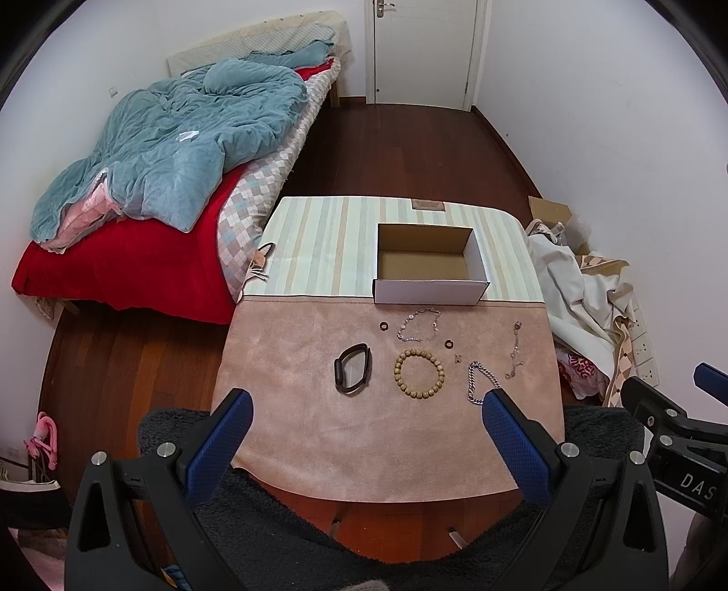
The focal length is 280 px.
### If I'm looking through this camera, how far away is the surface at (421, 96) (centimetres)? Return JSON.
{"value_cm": 189.5}

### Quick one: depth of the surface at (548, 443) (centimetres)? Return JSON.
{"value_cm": 6.8}

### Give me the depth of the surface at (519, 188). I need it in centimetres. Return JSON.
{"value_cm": 136.3}

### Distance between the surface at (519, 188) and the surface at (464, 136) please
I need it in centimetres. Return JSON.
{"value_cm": 65.6}

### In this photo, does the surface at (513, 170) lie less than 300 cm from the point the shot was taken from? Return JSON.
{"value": true}

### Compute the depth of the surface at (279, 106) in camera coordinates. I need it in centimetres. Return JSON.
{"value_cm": 74.9}

